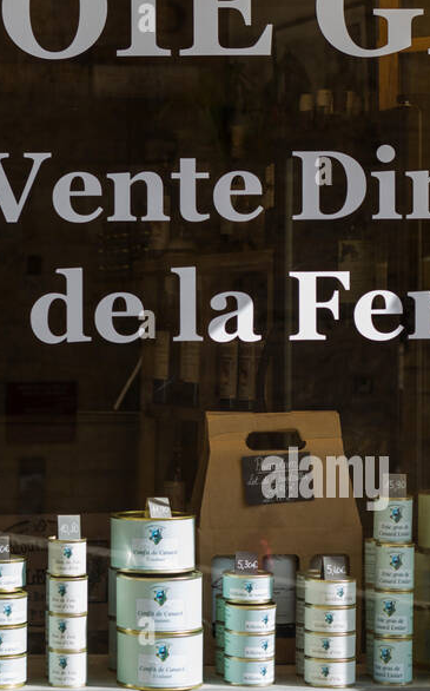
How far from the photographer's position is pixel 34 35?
3508 mm

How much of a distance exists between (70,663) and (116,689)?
10 cm

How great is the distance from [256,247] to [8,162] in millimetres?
520

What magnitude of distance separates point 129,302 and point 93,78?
1.47 ft

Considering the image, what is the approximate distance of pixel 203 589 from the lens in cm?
342

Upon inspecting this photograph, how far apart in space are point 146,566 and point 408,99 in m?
1.08

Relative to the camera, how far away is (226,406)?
347 centimetres

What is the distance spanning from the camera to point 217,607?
134 inches

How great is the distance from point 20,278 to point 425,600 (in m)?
1.04

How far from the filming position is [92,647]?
3.40m

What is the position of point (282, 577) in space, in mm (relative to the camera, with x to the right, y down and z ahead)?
(135, 469, 3456)

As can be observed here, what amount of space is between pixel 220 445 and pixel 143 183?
21.5 inches

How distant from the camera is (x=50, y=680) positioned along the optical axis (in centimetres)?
335

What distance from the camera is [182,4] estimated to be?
353 cm

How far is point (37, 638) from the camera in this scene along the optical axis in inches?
133

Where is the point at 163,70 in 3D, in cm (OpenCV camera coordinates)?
(-10, -54, 351)

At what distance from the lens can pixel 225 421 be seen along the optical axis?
347 centimetres

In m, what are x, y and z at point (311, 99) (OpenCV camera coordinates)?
(0.20, -0.49, 3.51)
